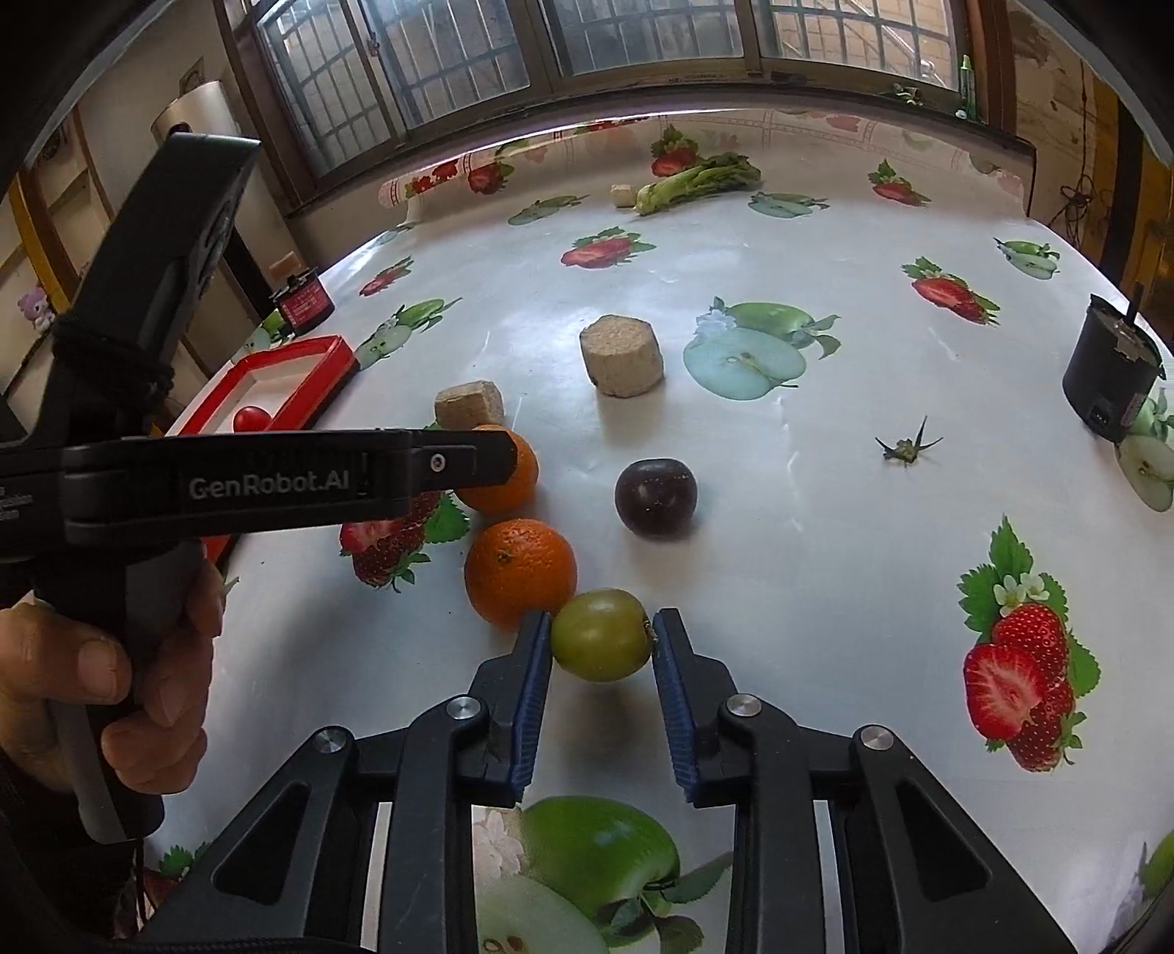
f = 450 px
Operator: An arrow in the image starts at the dark plum @ (656, 497) and ends at the tomato @ (249, 418). Ignoring vertical movement, which way does it point, left or right?
Robot: Left.
Operator: If this shot were displayed unmirrored, unlike a selfie preview, is the tomato @ (249, 418) on the right or left of the dark plum @ (656, 497)?
Robot: Left.
Operator: Would a line sliding down from the top of the photo reach the smaller block @ (469, 402) before the green plum @ (602, 635)?
Robot: Yes.
Operator: Scanning the photo from its right edge to its left, does the centre come after or before the red tray @ (293, 374)?
Robot: Before.
Operator: Would a gripper entering from the right border of the photo reach the red tray @ (293, 374) sooner than one entering from the left border?
Robot: No.
